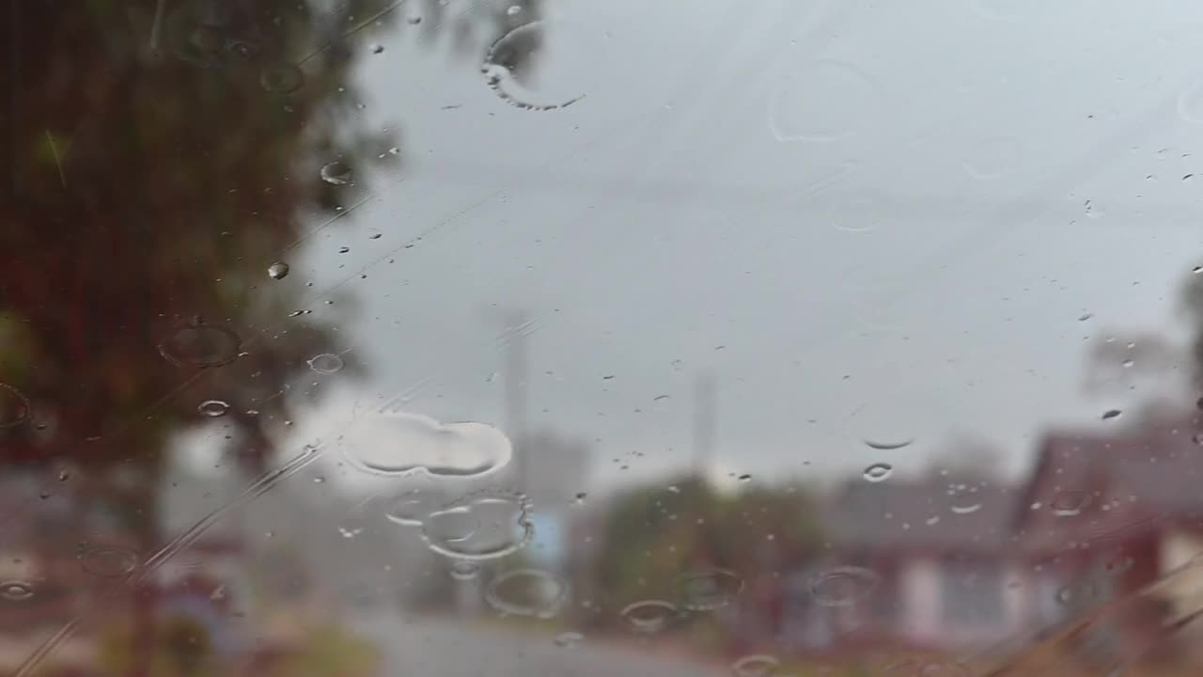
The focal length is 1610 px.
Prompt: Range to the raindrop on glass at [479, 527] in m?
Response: 0.164 meters

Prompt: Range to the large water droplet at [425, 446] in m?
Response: 0.166 meters

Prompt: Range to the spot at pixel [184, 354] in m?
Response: 0.165 meters

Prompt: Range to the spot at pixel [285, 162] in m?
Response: 0.169 meters

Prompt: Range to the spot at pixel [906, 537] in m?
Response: 0.163 meters

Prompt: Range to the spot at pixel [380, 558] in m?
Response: 0.163 meters

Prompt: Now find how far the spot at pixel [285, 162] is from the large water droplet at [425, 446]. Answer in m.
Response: 0.034 meters

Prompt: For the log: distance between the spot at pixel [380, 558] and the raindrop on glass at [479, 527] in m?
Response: 0.011 meters

